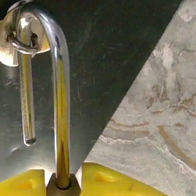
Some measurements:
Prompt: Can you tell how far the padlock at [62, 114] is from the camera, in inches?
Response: about 3.1 in

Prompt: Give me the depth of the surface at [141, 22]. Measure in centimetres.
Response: about 10.7 cm

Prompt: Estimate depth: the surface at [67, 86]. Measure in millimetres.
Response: about 75 mm

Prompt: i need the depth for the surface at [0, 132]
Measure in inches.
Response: about 4.7 in

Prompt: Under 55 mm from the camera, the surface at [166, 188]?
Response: no

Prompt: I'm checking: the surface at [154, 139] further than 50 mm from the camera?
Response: yes

